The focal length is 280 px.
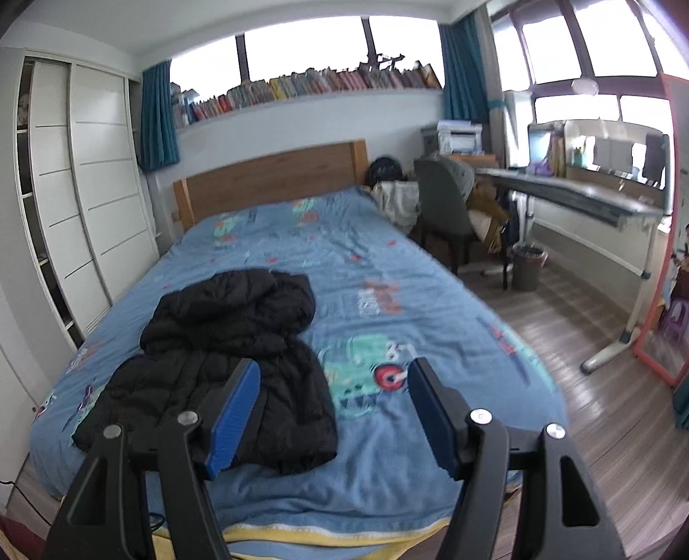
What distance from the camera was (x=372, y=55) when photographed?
180.5 centimetres

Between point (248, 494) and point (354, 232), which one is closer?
point (248, 494)

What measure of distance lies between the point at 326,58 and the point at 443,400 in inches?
100.72

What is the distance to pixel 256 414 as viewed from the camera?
0.389 metres

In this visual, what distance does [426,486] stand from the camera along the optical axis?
316mm

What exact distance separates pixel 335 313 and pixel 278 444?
0.441 m

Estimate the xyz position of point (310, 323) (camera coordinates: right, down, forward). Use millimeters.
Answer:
(-88, 112, 704)

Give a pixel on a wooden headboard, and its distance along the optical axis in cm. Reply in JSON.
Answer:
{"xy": [270, 179], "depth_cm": 201.8}

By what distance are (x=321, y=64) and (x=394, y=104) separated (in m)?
0.703

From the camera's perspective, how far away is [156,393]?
1.446ft

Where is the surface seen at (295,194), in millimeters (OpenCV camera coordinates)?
(-380, -670, 2075)

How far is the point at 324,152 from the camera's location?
1985 mm

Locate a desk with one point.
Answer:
[578, 201]

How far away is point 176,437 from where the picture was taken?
2.33 inches

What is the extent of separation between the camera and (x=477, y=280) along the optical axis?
182.9cm

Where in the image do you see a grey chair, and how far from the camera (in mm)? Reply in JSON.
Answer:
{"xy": [442, 210], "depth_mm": 1522}

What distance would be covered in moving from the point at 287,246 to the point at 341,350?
873mm

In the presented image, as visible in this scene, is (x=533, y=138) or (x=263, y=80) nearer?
(x=533, y=138)

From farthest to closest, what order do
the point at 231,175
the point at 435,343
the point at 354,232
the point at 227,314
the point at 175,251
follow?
the point at 231,175
the point at 175,251
the point at 354,232
the point at 227,314
the point at 435,343

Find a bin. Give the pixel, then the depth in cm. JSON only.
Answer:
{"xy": [526, 267], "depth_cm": 153.3}

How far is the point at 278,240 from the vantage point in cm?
149.7
